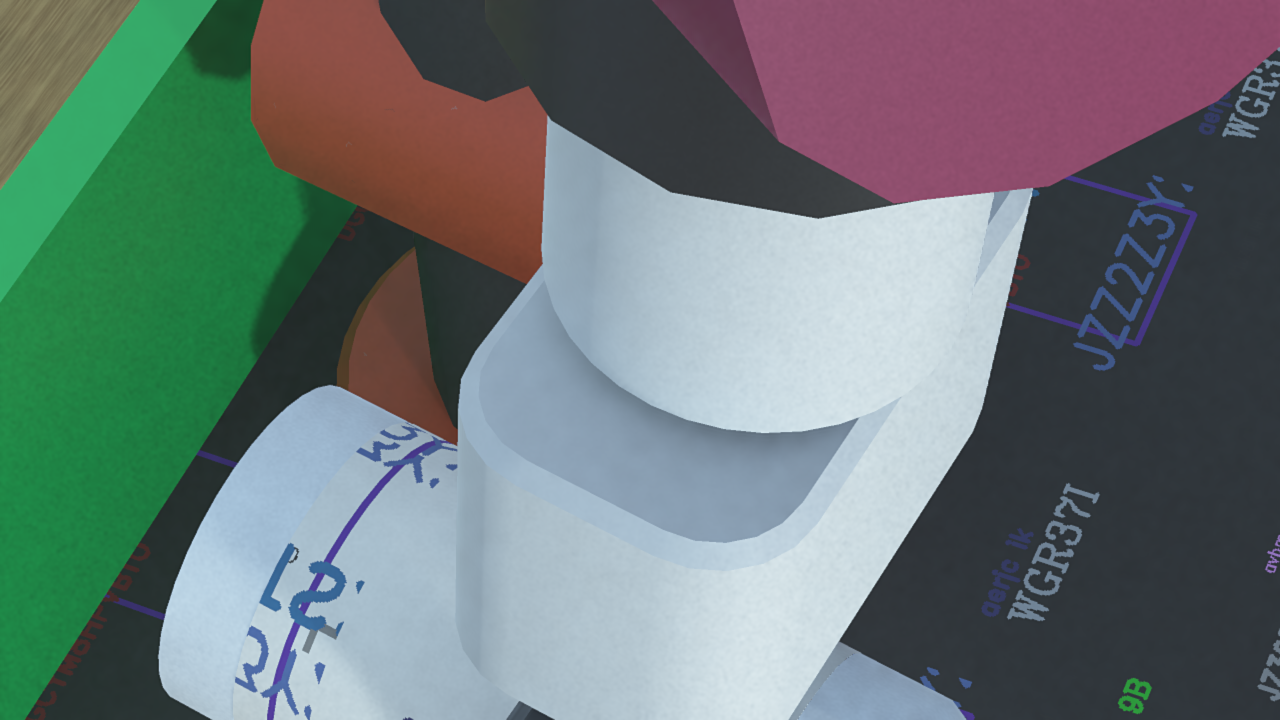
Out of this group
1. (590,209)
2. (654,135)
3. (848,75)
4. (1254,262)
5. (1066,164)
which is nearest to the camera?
(848,75)

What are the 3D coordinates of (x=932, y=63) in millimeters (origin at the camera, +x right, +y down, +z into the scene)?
(28, -29, 322)

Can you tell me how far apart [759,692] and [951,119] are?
0.140 metres

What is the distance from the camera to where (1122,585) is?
960 millimetres

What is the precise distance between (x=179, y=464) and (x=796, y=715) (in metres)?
0.493

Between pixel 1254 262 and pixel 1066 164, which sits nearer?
pixel 1066 164

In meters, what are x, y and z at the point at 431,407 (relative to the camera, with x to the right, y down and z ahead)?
(-0.060, 0.014, 0.967)

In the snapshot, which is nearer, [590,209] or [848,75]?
[848,75]

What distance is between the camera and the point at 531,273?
2.809 ft

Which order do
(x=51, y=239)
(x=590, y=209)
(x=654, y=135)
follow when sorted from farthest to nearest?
(x=51, y=239)
(x=590, y=209)
(x=654, y=135)

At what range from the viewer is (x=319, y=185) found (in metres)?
0.888

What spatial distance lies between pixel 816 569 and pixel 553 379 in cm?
4.3

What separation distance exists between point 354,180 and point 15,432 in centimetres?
11.5

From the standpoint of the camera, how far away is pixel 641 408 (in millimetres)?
433

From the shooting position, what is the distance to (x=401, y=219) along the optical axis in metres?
0.875

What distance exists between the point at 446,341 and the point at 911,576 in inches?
6.03

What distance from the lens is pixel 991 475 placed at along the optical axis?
0.987 metres

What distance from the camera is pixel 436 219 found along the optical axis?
861 mm

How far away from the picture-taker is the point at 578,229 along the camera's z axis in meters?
0.417

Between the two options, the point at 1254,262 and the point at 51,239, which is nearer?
the point at 51,239

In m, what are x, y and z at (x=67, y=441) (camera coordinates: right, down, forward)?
(-0.158, 0.022, 0.919)

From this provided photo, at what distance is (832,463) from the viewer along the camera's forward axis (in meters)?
0.430

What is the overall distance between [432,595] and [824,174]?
18.8 centimetres
